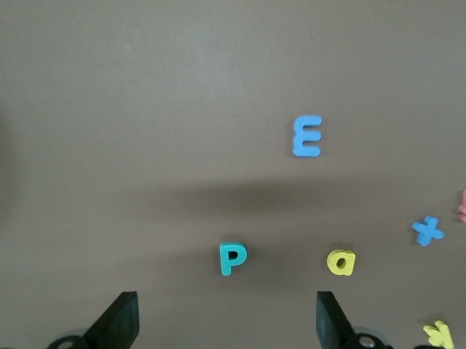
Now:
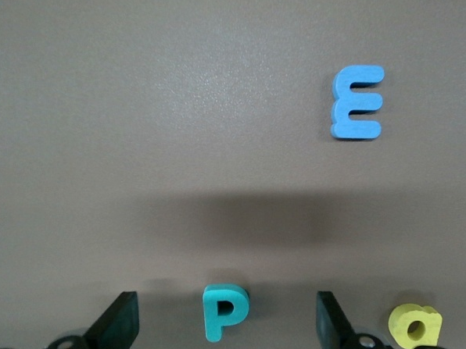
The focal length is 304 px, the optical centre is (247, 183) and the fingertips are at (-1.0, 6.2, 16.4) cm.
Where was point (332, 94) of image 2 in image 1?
[292, 132]
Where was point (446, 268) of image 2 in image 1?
[358, 228]
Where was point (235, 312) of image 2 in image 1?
[239, 258]
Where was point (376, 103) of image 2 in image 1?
[317, 136]
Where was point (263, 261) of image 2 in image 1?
[254, 227]
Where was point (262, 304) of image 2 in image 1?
[254, 252]
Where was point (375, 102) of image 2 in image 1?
[317, 136]
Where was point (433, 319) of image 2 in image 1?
[350, 257]
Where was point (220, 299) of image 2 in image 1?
[230, 250]
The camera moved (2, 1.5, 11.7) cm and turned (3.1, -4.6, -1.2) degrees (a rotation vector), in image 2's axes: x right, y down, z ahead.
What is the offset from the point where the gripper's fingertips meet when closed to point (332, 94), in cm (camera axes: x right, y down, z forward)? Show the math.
In image 1: (292, 132)
Lens distortion: small
Corrected for the turn = (292, 132) rotated by (-3.1, 4.6, 1.2) degrees = (318, 149)
Disparity in y = 149 − 94 = 55 px
Pixels from centre = 149 − 183 = -34 px
Depth = (focal length × move down − pixels from centre × move ahead) ÷ disparity = (304 × 1.5 − (-34) × 11.7) ÷ 55 = (456 − (-397.8)) ÷ 55 = 853.8 ÷ 55 = 15.5 cm
Right of the camera = (x − centre x) × depth ÷ focal length = (332 − 247) × 15.5 ÷ 304 = 4.3 cm
Down from the camera = (y − centre y) × depth ÷ focal length = (94 − 183) × 15.5 ÷ 304 = -4.5 cm
Offset = (right, down, depth) − fingertips = (4.3, -4.5, 15.5) − (-1.0, 6.2, 16.4) = (5.3, -10.7, -0.9) cm
Between the fingers? no
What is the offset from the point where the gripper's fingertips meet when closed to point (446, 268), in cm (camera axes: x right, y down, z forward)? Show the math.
In image 1: (358, 228)
Lens distortion: small
Corrected for the turn = (358, 228) rotated by (-3.1, 4.6, 1.2) degrees = (387, 249)
Disparity in x = 387 − 446 = -59 px
Pixels from centre = 387 − 247 = 140 px
Depth = (focal length × move right − pixels from centre × move ahead) ÷ disparity = (304 × 2 − 140 × 11.7) ÷ (-59) = (608 − 1638) ÷ (-59) = -1030 ÷ (-59) = 17.5 cm
Right of the camera = (x − centre x) × depth ÷ focal length = (446 − 247) × 17.5 ÷ 304 = 11.5 cm
Down from the camera = (y − centre y) × depth ÷ focal length = (268 − 183) × 17.5 ÷ 304 = 4.9 cm
Offset = (right, down, depth) − fingertips = (11.5, 4.9, 17.5) − (-1.0, 6.2, 16.4) = (12.5, -1.3, 1.1) cm
Between the fingers? no
